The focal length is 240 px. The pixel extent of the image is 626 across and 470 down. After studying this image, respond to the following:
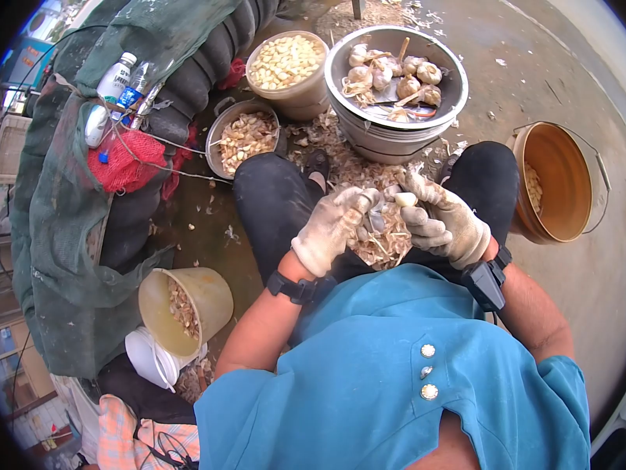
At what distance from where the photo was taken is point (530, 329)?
19.8cm

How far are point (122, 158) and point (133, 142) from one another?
0.040 m

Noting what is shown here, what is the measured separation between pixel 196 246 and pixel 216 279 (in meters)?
0.199

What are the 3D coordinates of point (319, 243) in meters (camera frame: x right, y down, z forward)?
(0.008, 0.010, 0.293)

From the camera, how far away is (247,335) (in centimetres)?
29.4

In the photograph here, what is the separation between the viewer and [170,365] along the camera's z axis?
0.680 m

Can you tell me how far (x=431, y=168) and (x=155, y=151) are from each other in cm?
80.9

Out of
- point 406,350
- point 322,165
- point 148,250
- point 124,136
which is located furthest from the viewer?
point 148,250

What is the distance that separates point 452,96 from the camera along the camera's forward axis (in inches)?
16.05

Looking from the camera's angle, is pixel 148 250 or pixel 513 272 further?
pixel 148 250

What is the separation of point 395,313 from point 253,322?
18.7 centimetres

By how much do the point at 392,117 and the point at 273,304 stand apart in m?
0.455

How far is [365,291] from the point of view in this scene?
0.319m

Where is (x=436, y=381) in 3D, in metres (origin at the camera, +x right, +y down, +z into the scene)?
(0.104, 0.126, 0.157)

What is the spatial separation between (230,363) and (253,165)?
1.000 feet

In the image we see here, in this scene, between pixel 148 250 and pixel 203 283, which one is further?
pixel 148 250

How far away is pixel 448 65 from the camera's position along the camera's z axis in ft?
1.268

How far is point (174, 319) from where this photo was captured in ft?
2.638

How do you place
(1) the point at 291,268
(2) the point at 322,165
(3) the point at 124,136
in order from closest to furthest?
(1) the point at 291,268 → (3) the point at 124,136 → (2) the point at 322,165

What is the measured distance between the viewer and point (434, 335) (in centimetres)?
21.5

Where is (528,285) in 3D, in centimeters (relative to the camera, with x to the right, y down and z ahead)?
(28.0, 6.5, 21.3)

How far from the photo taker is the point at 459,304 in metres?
0.298

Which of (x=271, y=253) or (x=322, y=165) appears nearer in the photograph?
(x=271, y=253)
